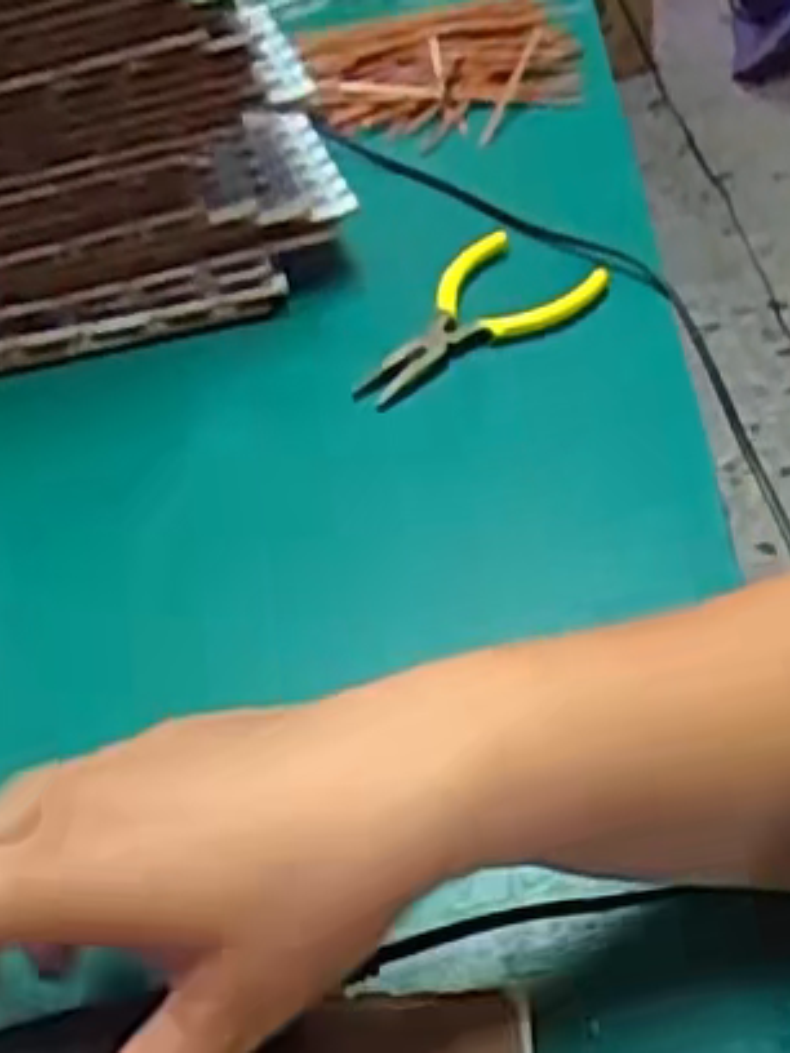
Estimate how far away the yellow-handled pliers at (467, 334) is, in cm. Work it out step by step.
Opposite edges: (354, 394), (610, 272)
Real size parallel to the image plane ≈ 12.1 cm
Size in the image = √((610 − 354)² + (394 − 272)²) = 284 px
Focal length ≈ 1480 px
Distance = focal length × real size / size in the image = 1480 × 12.1 / 284 = 63.1 cm
